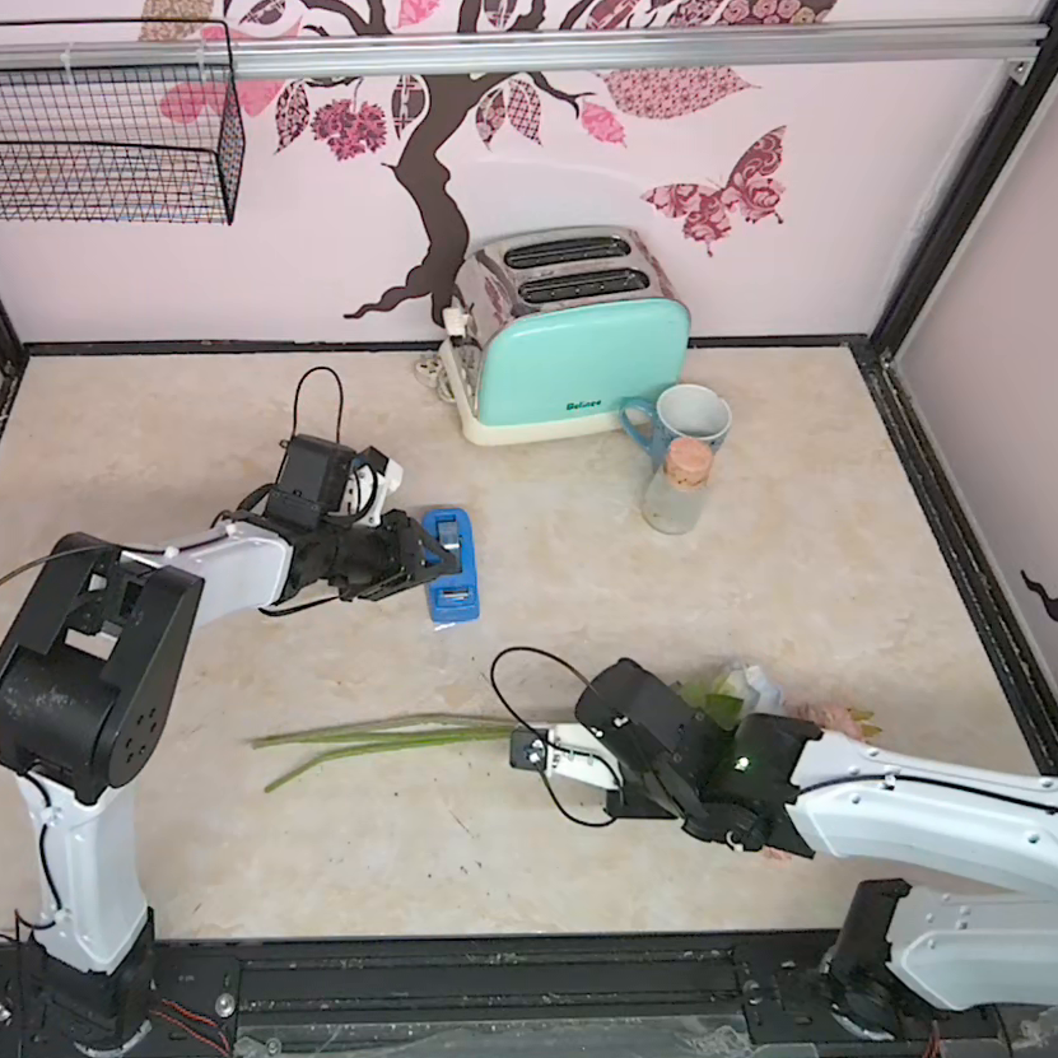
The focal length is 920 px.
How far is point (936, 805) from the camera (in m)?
0.523
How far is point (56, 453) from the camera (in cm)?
112.4
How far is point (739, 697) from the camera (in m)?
0.843
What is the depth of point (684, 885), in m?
0.815
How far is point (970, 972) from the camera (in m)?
0.589
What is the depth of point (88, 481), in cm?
109.5
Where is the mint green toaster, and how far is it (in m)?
(550, 330), 1.004 m
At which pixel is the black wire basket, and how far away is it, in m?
(3, 127), 0.963 m
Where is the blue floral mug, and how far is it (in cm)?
(697, 410), 105.8 cm
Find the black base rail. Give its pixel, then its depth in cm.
(737, 1000), 75.7 cm
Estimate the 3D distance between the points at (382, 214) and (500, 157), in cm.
16.0
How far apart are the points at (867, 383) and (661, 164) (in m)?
0.409
